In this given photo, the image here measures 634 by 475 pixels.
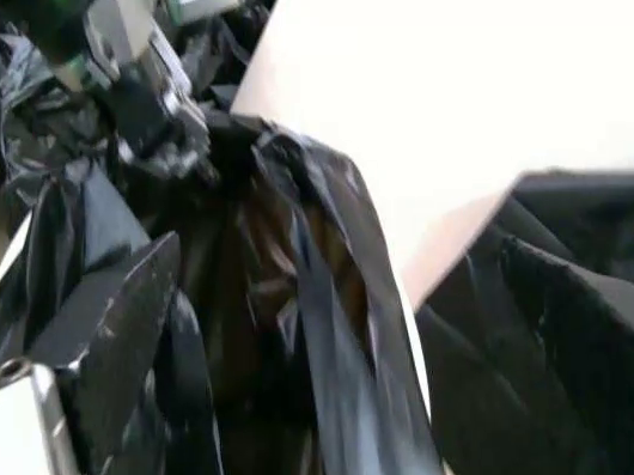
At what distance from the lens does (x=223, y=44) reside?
2.263 feet

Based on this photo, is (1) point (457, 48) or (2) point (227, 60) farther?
(2) point (227, 60)

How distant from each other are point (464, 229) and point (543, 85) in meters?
0.141

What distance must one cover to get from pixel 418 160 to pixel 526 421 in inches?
10.19

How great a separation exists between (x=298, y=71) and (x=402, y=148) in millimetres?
222

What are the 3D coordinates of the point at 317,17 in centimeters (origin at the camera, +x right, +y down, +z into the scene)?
(-0.1, -26.4, 61.7)

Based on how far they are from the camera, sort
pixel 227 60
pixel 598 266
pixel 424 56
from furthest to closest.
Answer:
pixel 227 60, pixel 424 56, pixel 598 266

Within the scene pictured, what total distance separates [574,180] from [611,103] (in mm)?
79

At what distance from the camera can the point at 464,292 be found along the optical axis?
0.415 metres

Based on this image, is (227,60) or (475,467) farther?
(227,60)

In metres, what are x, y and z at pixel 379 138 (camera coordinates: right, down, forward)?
(0.086, -0.105, 0.550)

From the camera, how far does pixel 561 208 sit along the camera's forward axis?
0.365 m

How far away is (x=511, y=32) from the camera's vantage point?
0.441 metres

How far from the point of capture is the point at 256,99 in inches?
28.12

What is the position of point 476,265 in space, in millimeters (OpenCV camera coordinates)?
(162, 21, 402)

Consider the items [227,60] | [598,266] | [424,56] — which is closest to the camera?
[598,266]

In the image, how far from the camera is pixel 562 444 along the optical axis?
40.2 cm

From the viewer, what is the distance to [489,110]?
456mm

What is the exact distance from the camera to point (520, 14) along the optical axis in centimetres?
43.4

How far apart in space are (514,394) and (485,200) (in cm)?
16.4

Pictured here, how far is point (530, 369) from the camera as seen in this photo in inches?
16.22

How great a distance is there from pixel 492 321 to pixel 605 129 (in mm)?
176
